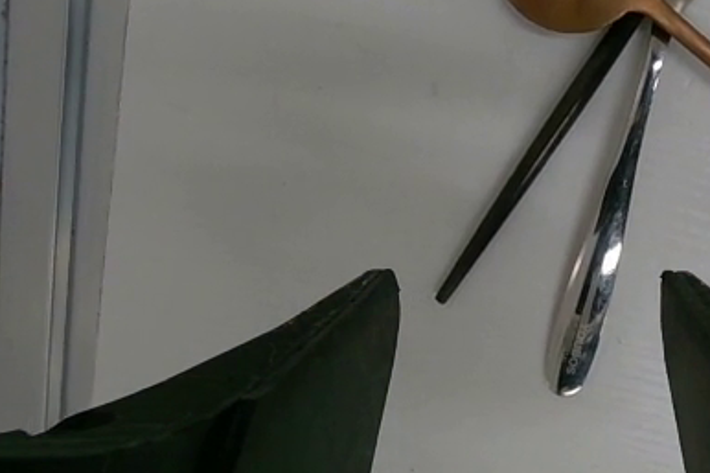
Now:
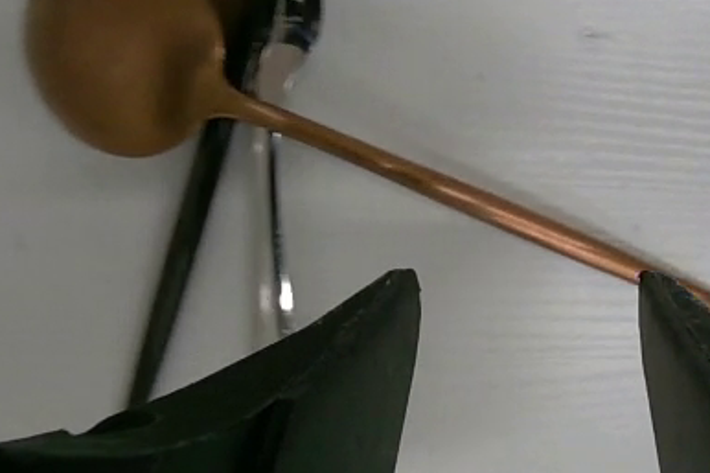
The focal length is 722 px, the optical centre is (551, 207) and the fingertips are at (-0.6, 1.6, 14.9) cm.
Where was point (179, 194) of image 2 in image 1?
[574, 74]
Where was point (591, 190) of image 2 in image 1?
out of view
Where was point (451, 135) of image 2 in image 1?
out of view
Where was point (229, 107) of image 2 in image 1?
[645, 6]
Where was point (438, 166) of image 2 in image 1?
out of view
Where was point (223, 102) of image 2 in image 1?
[643, 1]
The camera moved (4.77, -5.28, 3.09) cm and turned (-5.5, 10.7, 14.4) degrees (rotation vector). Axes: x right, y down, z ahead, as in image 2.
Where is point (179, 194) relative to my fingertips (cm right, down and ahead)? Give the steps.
In image 1: (574, 74)
Lens distortion: small
Corrected for the turn = (574, 74) rotated by (5.5, -10.7, -14.4) degrees = (394, 14)
Parallax in x = 394 - 179 = 215 px
Pixels from centre = 394 - 551 = -157 px
Depth = (focal length × move right - pixels from centre × move ahead) / parallax = (722 × 4.77 - (-157) × 3.09) / 215 = (3443.94 - (-485.13)) / 215 = 3929.07 / 215 = 18.3 cm
Right of the camera = (x - centre x) × depth / focal length = (179 - 551) × 18.3 / 722 = -9.4 cm
Down from the camera = (y - centre y) × depth / focal length = (194 - 207) × 18.3 / 722 = -0.3 cm
Offset = (right, down, depth) - fingertips = (-9.4, -0.3, 18.3) - (-0.6, 1.6, 14.9) = (-8.8, -1.9, 3.4) cm
Between the fingers? no
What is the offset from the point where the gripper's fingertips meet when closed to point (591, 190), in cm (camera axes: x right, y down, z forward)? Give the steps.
In image 1: out of view, so can't triangulate
Depth ≈ 20.1 cm
Right of the camera = (x - centre x) × depth / focal length = (591 - 551) × 20.1 / 722 = 1.1 cm
Down from the camera = (y - centre y) × depth / focal length = (190 - 207) × 20.1 / 722 = -0.5 cm
Offset = (right, down, depth) - fingertips = (1.1, -0.5, 20.1) - (-0.6, 1.6, 14.9) = (1.7, -2.1, 5.2) cm
Between the fingers? no
